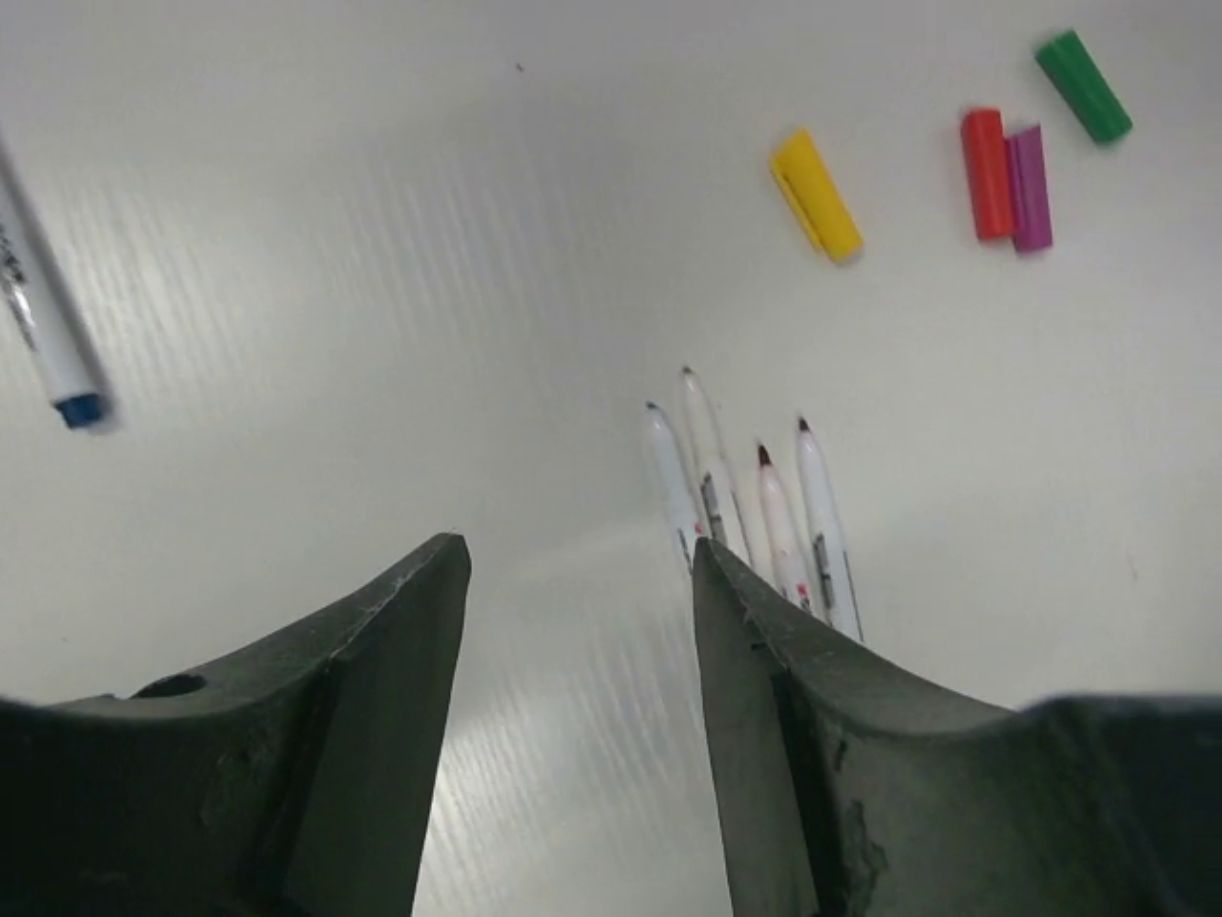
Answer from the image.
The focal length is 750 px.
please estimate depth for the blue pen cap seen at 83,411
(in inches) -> 7.8 inches
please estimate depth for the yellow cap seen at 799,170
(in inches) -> 9.2 inches
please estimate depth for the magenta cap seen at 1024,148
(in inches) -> 9.7 inches
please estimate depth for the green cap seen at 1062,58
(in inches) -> 9.8 inches
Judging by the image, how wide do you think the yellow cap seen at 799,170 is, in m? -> 0.014 meters
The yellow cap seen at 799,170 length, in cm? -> 4.1 centimeters
